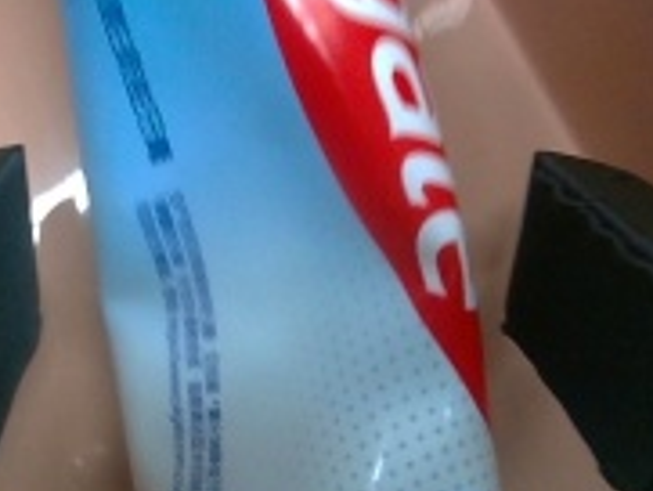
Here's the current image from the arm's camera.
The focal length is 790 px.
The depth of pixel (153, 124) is 10.4 cm.
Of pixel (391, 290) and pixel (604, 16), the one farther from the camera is pixel (604, 16).
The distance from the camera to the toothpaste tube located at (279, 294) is 10.1 cm.
